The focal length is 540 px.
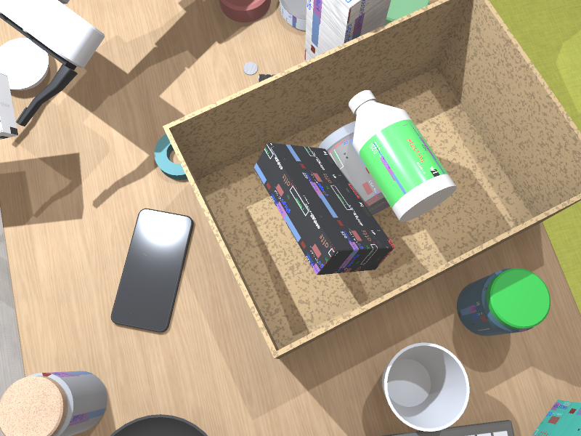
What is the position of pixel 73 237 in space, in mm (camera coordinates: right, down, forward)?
(-282, 26, 703)

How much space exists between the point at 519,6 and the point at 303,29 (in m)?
1.022

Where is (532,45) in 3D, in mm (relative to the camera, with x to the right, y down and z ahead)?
(665, -474, 1483)

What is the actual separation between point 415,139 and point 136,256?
374 mm

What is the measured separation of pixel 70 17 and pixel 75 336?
0.376 meters

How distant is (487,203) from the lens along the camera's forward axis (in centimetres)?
70.8

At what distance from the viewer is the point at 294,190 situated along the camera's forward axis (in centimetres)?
56.8

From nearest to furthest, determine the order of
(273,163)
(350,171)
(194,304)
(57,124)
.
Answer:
(273,163) < (350,171) < (194,304) < (57,124)

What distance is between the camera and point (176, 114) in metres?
0.747

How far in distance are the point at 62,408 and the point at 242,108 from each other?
35.7cm

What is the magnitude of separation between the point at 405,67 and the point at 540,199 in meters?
0.239

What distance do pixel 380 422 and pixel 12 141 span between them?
1.988 feet

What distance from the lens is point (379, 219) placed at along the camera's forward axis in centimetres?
70.4

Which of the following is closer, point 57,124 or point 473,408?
point 473,408

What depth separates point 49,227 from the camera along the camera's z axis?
70.7 centimetres

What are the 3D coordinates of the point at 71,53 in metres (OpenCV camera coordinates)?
(-0.217, -0.163, 0.534)

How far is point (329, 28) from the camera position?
0.611 meters

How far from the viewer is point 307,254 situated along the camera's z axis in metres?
0.552

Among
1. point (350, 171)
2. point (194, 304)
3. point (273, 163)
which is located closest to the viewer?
point (273, 163)

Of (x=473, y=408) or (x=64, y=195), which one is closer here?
(x=473, y=408)

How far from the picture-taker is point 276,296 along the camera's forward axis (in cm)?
67.9

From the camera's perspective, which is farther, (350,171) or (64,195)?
(64,195)

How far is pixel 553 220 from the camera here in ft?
4.448
